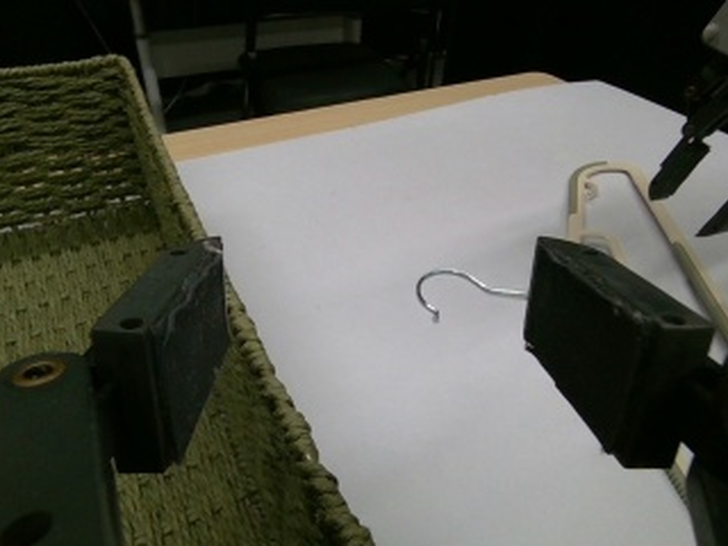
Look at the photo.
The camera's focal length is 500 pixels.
Give a pixel on the hook, and its distance along the optical axis in inches. x=449, y=274, 14.3 in
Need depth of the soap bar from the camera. not found
Depth of the point at x=324, y=180 from the viewer? about 17.7 in
